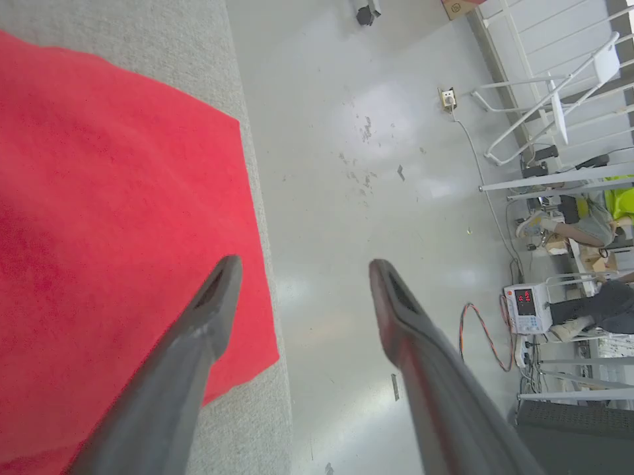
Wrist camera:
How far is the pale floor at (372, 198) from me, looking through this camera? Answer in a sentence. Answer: The camera depth at the pale floor at (372, 198) is 103.8 centimetres.
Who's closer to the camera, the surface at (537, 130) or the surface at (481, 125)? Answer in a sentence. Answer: From the camera's viewpoint, the closer of the surface at (537, 130) and the surface at (481, 125) is the surface at (481, 125).
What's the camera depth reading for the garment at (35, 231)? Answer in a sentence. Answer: The estimated depth of the garment at (35, 231) from the camera is 11.2 centimetres.
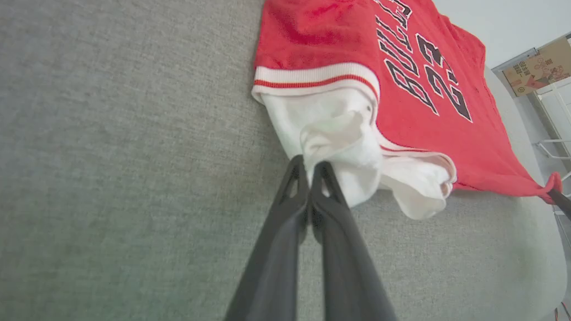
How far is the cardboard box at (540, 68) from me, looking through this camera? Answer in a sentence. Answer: The camera depth at the cardboard box at (540, 68) is 208.7 centimetres.
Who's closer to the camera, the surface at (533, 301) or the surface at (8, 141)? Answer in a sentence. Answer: From the camera's viewpoint, the closer of the surface at (533, 301) and the surface at (8, 141) is the surface at (8, 141).
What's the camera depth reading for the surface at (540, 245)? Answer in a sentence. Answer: The estimated depth of the surface at (540, 245) from the camera is 37.0 centimetres.
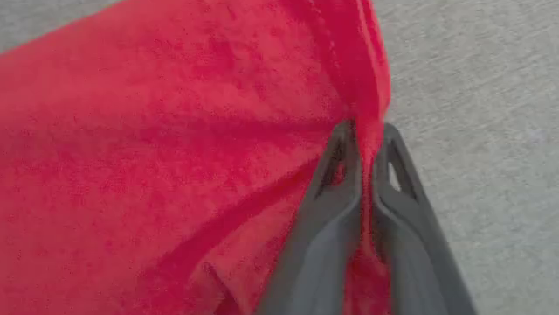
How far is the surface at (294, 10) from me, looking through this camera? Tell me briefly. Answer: The camera depth at the surface at (294, 10) is 13.9 centimetres.
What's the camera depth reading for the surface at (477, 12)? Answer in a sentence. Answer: The estimated depth of the surface at (477, 12) from the camera is 15.5 centimetres.
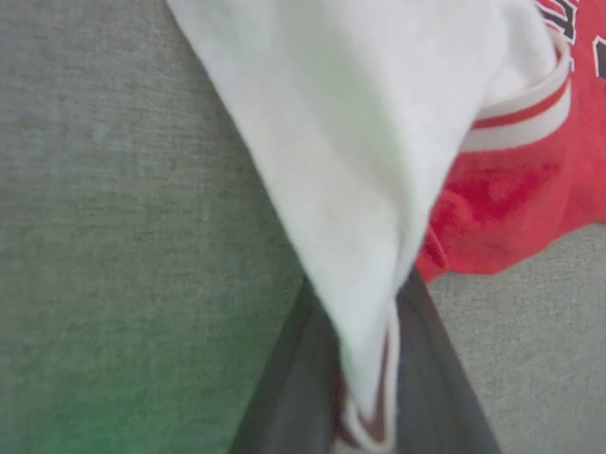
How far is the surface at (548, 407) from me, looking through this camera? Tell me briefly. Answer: The camera depth at the surface at (548, 407) is 13.6 centimetres.
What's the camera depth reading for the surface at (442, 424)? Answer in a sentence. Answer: The estimated depth of the surface at (442, 424) from the camera is 5.5 centimetres.
